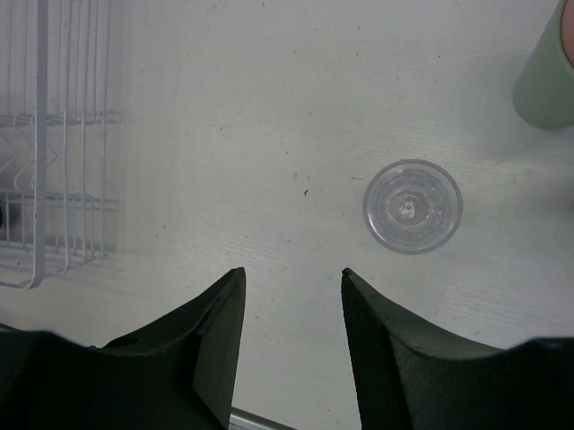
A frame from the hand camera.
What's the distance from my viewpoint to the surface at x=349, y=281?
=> roughly 13 centimetres
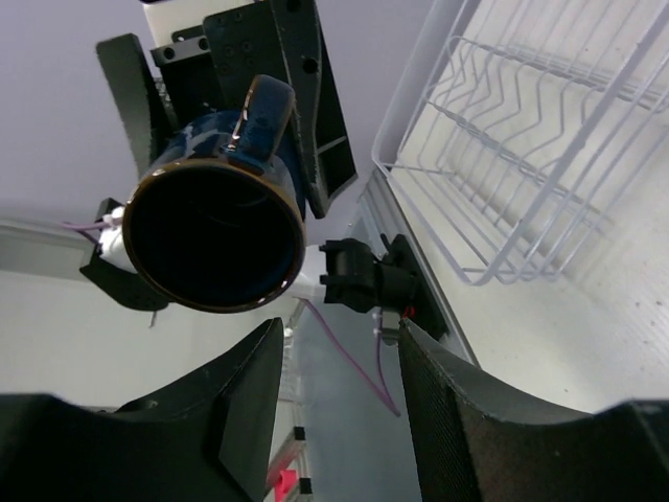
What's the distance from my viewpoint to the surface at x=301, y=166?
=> roughly 18 centimetres
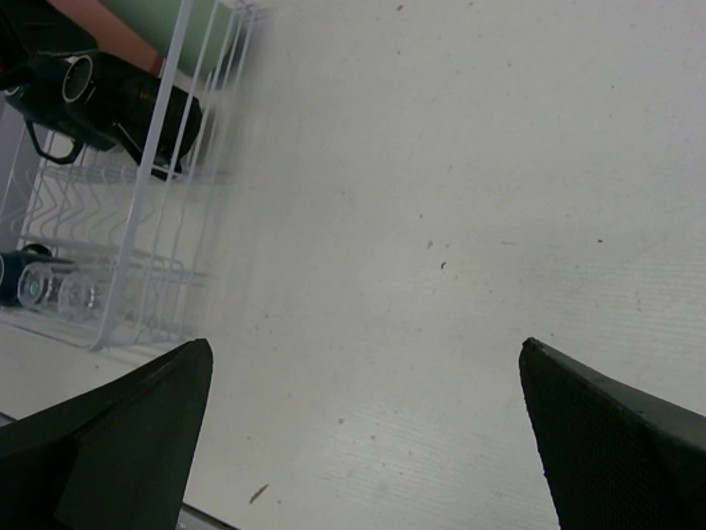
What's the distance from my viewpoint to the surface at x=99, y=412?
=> roughly 9 centimetres
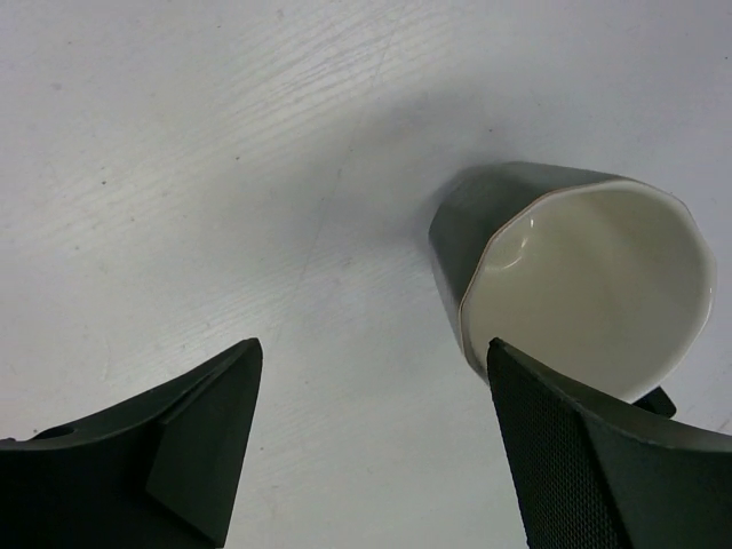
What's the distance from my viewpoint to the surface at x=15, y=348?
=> roughly 25 centimetres
